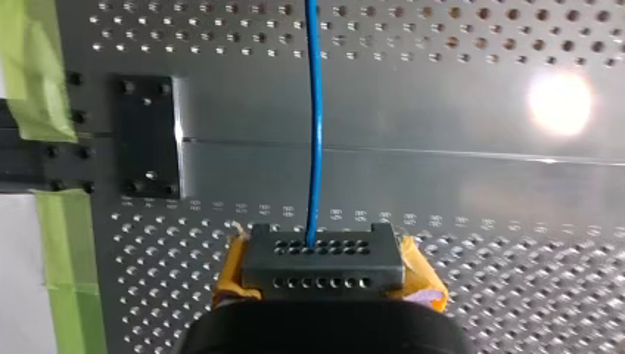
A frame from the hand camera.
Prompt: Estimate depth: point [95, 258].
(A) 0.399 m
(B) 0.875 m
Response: (A) 0.399 m

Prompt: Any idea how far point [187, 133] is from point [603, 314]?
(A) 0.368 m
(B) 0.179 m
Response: (A) 0.368 m

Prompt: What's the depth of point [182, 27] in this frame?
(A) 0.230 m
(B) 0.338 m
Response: (B) 0.338 m

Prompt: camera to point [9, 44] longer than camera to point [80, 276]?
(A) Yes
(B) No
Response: (B) No

